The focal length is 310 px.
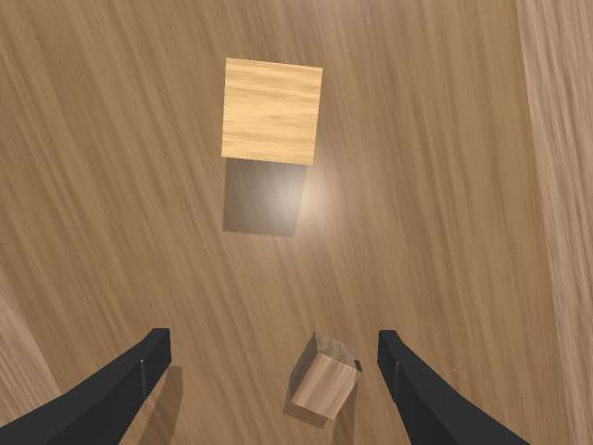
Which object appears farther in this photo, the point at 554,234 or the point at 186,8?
the point at 554,234

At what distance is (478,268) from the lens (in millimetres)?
195

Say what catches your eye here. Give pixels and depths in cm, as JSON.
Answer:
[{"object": "block", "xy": [324, 375], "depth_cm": 18.0}]

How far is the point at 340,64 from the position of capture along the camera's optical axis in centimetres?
17.1

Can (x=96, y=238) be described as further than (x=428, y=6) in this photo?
Yes

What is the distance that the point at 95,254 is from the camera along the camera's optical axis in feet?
0.62

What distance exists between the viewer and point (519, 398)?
0.700 ft

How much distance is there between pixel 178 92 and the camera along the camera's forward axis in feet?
0.56

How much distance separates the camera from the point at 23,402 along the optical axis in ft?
0.69

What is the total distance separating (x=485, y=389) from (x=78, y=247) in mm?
278

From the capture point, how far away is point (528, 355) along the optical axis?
207 millimetres

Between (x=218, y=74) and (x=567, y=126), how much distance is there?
200 millimetres

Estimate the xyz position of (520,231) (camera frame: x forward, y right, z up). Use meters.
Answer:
(0.190, 0.136, -0.005)

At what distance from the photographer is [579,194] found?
0.616 feet

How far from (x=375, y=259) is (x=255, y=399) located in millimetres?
124

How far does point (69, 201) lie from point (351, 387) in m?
0.20

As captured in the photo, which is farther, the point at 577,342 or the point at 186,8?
the point at 577,342

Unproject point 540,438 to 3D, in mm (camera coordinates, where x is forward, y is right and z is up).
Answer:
(220, 171, -151)
